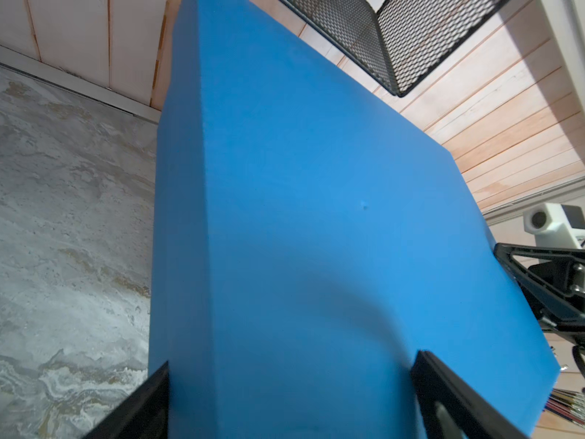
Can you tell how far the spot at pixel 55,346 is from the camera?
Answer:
22.8 cm
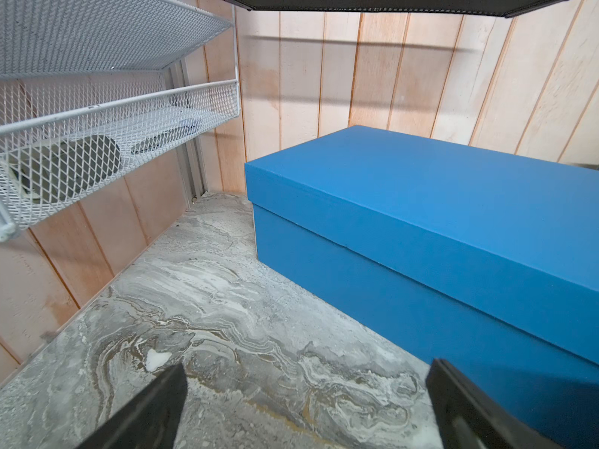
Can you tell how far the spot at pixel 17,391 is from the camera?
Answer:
20.1 cm
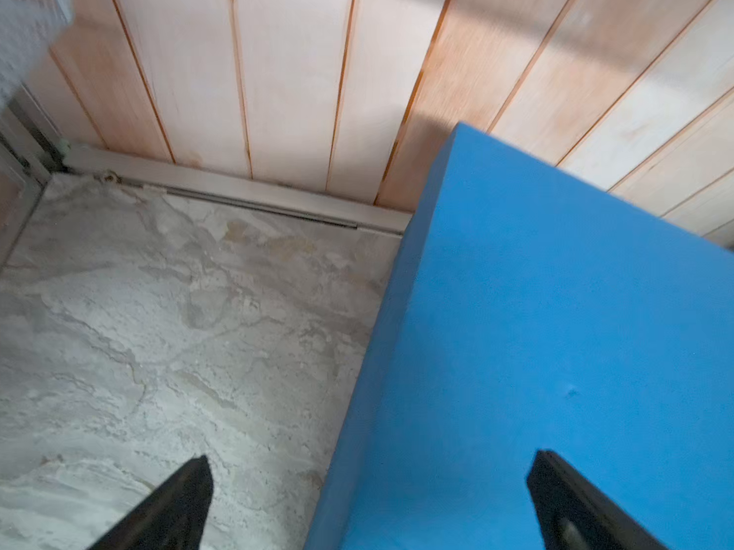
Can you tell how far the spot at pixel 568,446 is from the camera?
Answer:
13.4 cm
